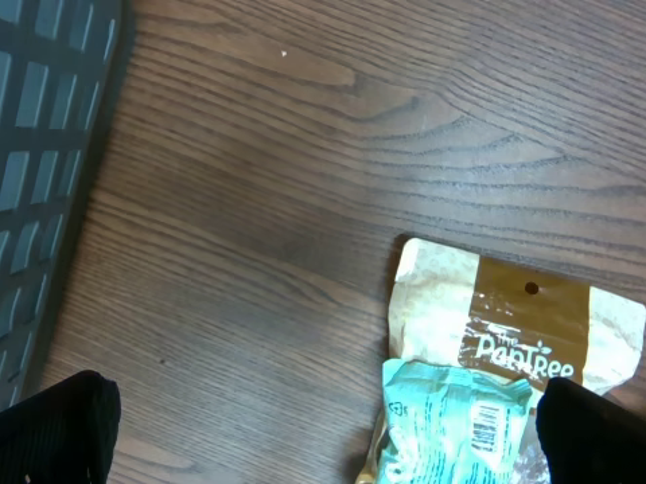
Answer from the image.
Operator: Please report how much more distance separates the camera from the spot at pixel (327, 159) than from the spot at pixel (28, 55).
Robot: 9.5 cm
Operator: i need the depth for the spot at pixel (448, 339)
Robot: 24.5 cm
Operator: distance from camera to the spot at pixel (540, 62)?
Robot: 24.9 cm
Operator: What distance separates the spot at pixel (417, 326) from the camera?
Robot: 24.8 cm
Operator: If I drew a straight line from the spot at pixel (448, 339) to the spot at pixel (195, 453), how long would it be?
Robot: 19.6 cm
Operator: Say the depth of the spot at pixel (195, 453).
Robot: 30.5 cm
